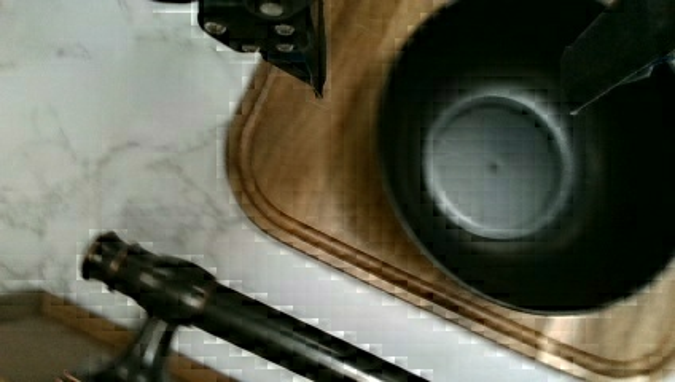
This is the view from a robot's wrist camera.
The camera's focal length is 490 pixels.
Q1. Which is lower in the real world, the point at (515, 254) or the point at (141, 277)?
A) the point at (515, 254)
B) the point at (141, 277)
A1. A)

